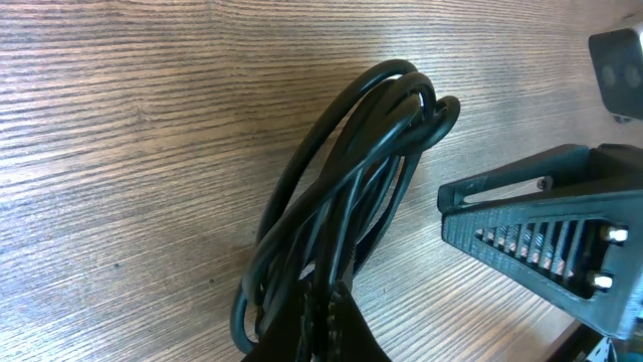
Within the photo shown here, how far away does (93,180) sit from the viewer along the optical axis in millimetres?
124

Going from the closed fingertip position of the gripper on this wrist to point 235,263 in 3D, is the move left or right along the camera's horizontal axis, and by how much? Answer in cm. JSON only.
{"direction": "left", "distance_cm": 4.2}

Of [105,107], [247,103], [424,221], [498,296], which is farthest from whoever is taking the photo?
[498,296]

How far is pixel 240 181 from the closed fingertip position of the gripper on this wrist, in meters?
0.079

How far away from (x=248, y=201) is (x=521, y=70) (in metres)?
0.256

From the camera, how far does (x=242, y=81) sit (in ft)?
0.488

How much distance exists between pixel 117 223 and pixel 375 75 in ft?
0.385

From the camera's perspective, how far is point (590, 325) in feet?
0.456

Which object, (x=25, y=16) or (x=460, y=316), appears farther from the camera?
(x=460, y=316)

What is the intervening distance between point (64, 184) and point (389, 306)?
0.201m

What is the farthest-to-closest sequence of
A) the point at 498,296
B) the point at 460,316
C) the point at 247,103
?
the point at 498,296 → the point at 460,316 → the point at 247,103

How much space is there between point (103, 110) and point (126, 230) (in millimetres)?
49

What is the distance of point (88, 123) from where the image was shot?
12.0 centimetres

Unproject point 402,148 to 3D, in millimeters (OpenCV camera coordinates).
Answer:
(24, -10, 100)

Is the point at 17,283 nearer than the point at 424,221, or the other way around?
the point at 17,283

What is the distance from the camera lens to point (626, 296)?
0.130 m

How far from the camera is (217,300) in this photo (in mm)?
160

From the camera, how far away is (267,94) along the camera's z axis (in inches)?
6.15

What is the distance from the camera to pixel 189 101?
138 mm

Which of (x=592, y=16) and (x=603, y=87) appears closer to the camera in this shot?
(x=603, y=87)

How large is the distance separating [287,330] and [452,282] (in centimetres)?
24.1

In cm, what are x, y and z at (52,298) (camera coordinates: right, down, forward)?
(-10.3, 4.4, 12.3)

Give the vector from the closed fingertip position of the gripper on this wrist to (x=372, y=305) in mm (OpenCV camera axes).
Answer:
(35, 50, 126)

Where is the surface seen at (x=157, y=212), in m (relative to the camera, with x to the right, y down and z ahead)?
(-0.070, 0.013, 0.138)

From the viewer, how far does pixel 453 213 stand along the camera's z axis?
0.157 meters

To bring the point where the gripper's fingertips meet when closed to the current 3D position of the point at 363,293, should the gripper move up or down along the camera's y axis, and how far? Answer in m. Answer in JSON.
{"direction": "down", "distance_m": 0.039}

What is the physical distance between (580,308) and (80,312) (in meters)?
0.209
